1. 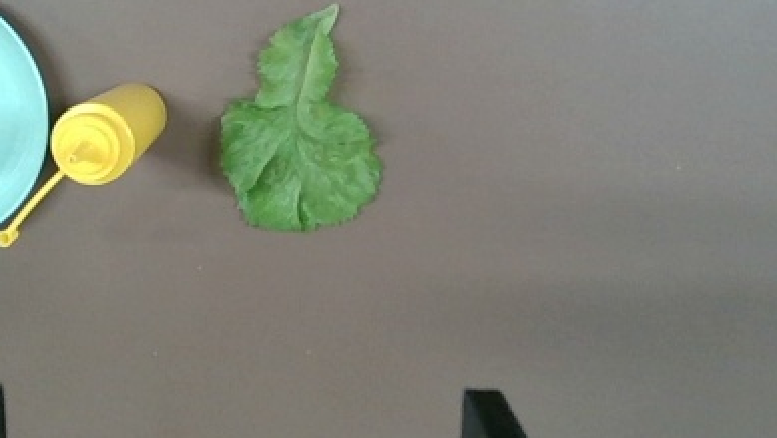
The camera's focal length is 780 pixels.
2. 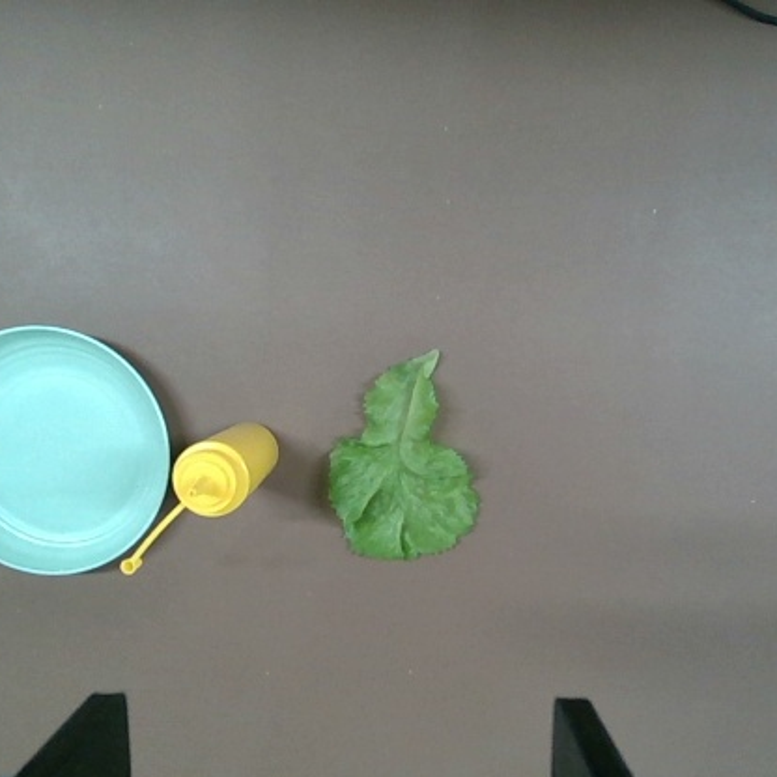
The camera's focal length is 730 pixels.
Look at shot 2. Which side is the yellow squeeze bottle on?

left

